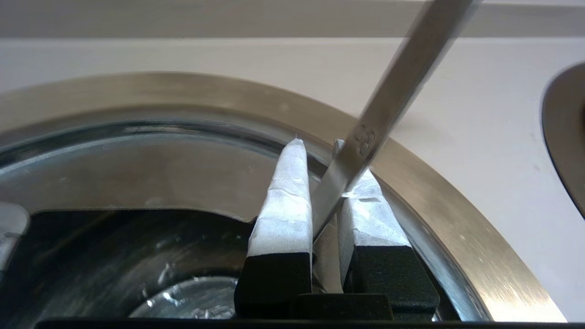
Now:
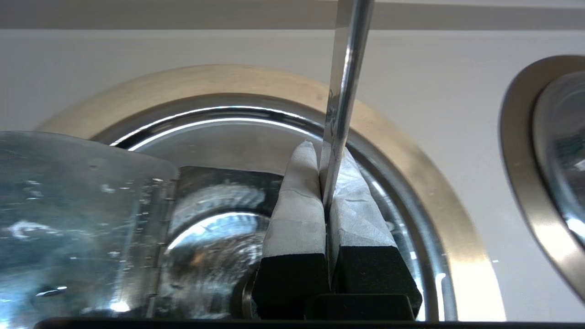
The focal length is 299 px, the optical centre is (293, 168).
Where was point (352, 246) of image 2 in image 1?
on the gripper
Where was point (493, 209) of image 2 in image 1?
[570, 256]
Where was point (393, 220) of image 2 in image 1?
hidden
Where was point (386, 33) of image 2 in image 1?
[375, 37]
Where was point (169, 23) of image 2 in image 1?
[95, 32]
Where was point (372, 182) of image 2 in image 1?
hidden
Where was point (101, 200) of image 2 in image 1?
out of view
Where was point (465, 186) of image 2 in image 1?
[515, 221]
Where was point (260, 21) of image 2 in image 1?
[213, 26]
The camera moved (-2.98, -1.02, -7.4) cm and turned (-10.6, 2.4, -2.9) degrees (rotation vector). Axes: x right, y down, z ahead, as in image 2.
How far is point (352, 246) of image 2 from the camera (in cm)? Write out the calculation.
Match in image 1: it moves with the camera, so can't triangulate
Estimated depth: about 8.2 cm
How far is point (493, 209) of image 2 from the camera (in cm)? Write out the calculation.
Match in image 1: (570, 256)
Lens distortion: small
Without the rotation = (570, 256) rotated by (10.6, -2.4, 2.9) degrees = (535, 209)
Disparity in x = 535 - 493 = 42 px
Pixels from centre = 535 - 293 = 242 px
Depth = (focal length * move right - pixels from centre * move ahead) / disparity = (299 * (-2.98) - 242 * (-7.4)) / 42 = (-891.02 - (-1790.8)) / 42 = 899.78 / 42 = 21.4 cm
